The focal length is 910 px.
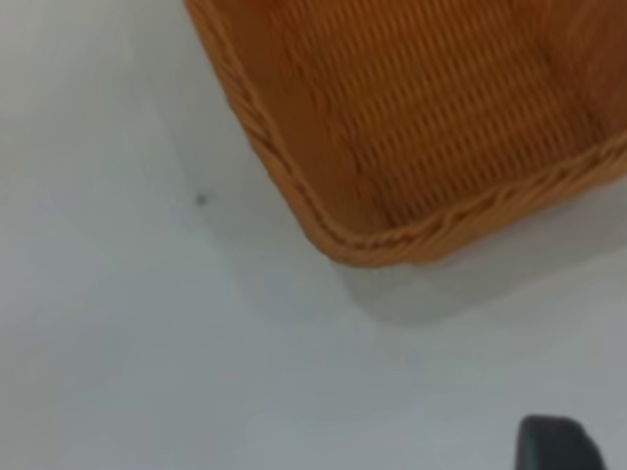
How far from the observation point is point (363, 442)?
0.443m

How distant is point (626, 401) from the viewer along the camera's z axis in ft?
1.394

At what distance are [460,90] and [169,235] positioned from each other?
7.05 inches

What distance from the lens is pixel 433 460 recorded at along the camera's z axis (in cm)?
43.3

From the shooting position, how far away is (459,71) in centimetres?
50.6

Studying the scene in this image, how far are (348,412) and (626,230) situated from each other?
0.165m

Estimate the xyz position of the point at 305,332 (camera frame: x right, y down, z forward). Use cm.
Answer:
(-0.4, 5.1, 47.2)

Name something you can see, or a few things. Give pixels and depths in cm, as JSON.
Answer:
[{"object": "basket", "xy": [436, 56], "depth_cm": 51.2}]

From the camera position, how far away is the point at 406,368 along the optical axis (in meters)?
0.453

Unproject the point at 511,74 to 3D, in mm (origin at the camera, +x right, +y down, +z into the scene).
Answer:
(107, -87, 500)

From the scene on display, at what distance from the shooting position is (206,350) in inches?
18.87

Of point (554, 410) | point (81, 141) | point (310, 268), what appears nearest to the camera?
point (554, 410)

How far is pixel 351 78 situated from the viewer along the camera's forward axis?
0.518 meters

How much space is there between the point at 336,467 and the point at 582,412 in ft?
0.391

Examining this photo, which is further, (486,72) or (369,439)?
(486,72)

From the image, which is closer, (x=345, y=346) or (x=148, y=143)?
(x=345, y=346)

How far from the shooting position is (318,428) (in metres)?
0.450

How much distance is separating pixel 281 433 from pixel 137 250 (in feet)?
0.445
